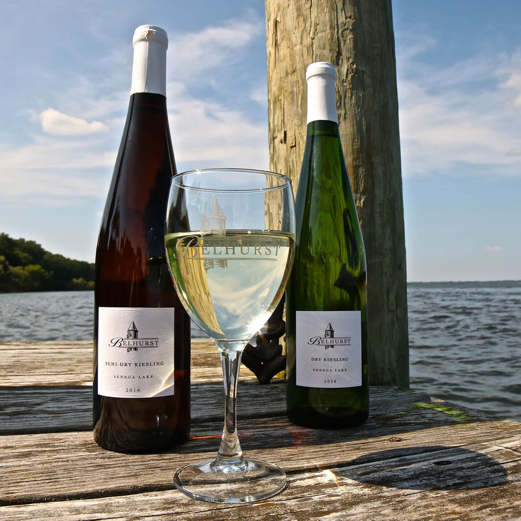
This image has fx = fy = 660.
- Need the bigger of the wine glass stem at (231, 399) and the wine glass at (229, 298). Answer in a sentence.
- Regardless of how they appear in the image, the bigger of the wine glass stem at (231, 399) and the wine glass at (229, 298) is the wine glass.
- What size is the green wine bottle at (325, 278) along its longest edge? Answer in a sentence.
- The actual length of the green wine bottle at (325, 278) is close to 0.330 metres.
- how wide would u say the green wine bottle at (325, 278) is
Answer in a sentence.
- The span of the green wine bottle at (325, 278) from edge to edge is 0.068 metres.
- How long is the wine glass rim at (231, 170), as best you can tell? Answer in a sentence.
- The estimated length of the wine glass rim at (231, 170) is 0.073 metres.
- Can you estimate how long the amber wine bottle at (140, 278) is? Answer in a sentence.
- A ruler laid along the amber wine bottle at (140, 278) would read about 0.311 metres.
